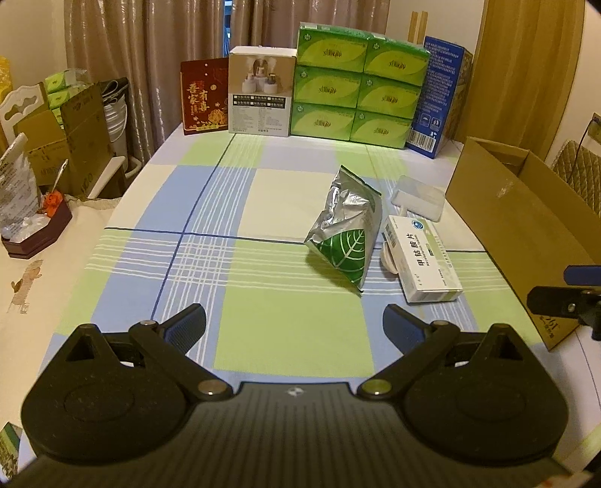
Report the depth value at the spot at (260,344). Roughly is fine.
It's roughly 24 cm from the lens.
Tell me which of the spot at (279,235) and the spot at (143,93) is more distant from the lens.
The spot at (143,93) is the more distant one.
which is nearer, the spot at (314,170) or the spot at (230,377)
Going with the spot at (230,377).
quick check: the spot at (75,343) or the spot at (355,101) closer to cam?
I'd say the spot at (75,343).
